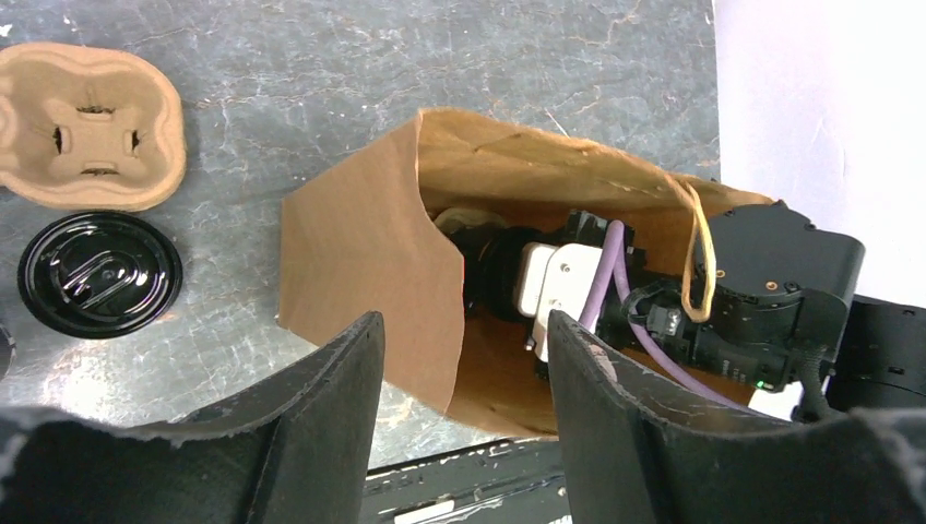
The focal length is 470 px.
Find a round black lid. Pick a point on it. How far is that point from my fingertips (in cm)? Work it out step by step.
Where the fingertips would meet: pixel (464, 322), depth ~ 14.9 cm
Round black lid: pixel (101, 272), depth ~ 33.4 cm
Forward = object depth - fingertip depth = 33.4 - 14.9 = 18.5 cm
Right of the fingertips ~ -26.3 cm
Down from the fingertips ~ -1.2 cm
Total distance = sqrt(forward**2 + right**2 + down**2) = sqrt(18.5**2 + (-26.3)**2 + (-1.2)**2) = 32.2 cm
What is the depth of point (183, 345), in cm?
39.6
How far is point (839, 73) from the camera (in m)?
0.708
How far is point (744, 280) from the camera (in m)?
0.217
